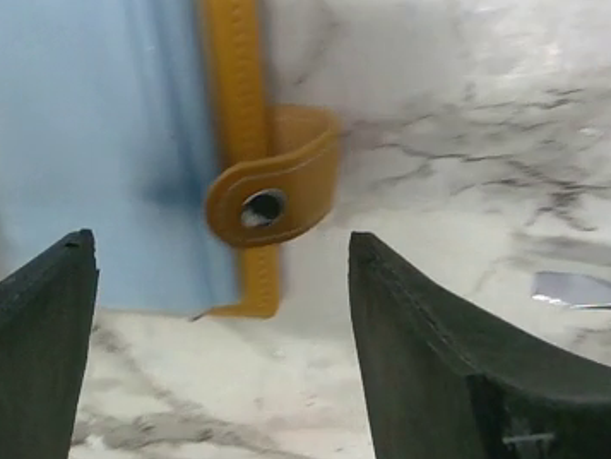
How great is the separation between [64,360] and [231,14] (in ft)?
0.262

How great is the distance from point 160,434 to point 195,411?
0.062 feet

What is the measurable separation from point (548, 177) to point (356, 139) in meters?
0.047

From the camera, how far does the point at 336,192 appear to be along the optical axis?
0.174 m

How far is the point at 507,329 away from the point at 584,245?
0.302 feet

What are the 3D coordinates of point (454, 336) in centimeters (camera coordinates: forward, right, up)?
(9.1, 1.9, -1.4)

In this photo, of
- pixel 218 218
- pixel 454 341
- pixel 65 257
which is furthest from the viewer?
pixel 218 218

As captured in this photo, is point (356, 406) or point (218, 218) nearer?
point (218, 218)

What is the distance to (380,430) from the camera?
0.120m

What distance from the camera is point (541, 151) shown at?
162 millimetres

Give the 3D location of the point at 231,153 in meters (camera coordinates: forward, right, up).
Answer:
(0.159, -0.018, 0.018)

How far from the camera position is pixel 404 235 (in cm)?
17.9

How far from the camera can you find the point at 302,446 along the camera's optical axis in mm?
228

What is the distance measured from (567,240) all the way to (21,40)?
14.2 cm

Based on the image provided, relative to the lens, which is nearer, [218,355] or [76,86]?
[76,86]

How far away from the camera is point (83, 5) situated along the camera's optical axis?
0.142 meters

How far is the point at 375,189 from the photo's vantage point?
0.172m

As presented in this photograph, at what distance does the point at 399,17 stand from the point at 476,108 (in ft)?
0.093

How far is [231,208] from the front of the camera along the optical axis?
0.146 metres

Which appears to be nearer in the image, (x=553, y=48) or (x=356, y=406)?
(x=553, y=48)

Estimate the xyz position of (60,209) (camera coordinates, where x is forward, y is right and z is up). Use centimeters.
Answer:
(17.0, -6.3, 0.5)

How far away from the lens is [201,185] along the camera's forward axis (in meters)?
0.162

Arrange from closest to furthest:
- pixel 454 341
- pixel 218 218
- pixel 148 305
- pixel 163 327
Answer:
pixel 454 341 < pixel 218 218 < pixel 148 305 < pixel 163 327
